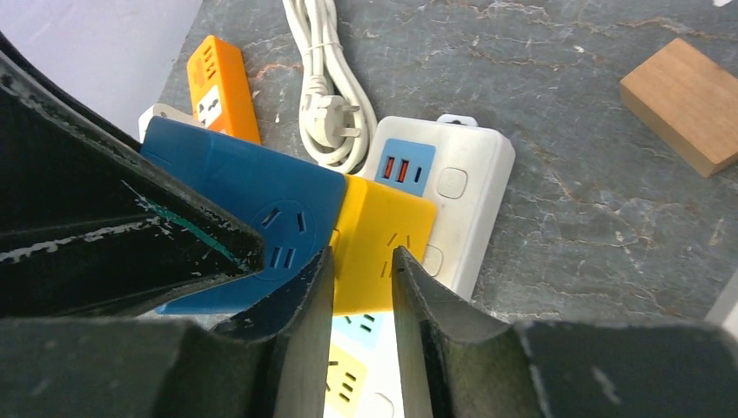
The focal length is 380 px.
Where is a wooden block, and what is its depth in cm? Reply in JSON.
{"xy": [680, 91], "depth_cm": 14.8}
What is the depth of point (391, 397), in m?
0.195
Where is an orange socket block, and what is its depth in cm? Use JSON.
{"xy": [216, 70], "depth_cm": 34.2}
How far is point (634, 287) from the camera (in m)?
0.167
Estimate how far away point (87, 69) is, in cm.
46.9
